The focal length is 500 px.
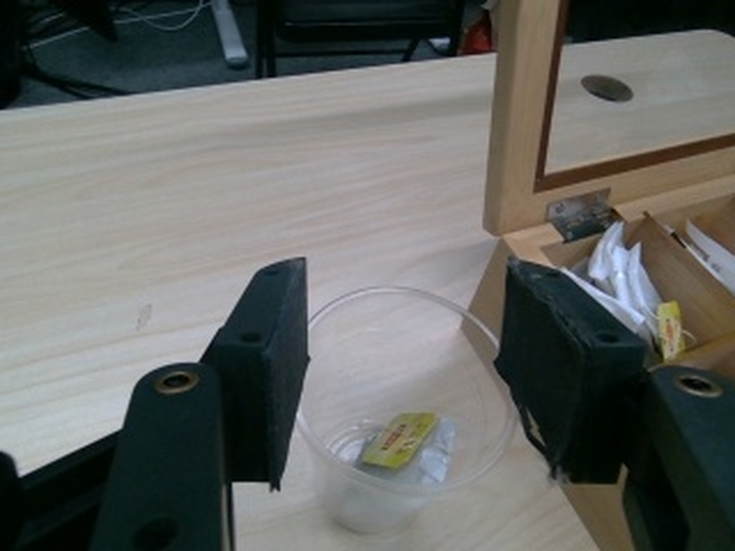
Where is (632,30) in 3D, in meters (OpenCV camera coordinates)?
(0.116, -0.107, 0.217)

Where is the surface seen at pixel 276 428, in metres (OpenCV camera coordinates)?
(-0.014, 0.024, 0.078)

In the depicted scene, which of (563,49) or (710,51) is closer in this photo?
(563,49)

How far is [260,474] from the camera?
0.256 feet

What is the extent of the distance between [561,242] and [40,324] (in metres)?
0.265

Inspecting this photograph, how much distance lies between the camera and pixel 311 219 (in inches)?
12.92

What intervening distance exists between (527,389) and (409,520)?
147 mm

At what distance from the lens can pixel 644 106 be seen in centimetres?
23.6

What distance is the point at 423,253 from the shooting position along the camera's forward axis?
1.040 ft

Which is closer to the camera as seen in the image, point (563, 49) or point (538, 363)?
point (538, 363)

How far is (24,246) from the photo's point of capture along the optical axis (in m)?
0.291

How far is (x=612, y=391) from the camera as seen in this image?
2.92 inches

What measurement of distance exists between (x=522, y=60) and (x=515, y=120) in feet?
0.075

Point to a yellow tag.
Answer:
(400, 439)

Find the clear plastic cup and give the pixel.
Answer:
(403, 407)

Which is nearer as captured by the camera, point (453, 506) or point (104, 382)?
point (453, 506)

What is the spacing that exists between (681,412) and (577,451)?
19mm

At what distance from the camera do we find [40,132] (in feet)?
1.184

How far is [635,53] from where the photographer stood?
22.1 cm
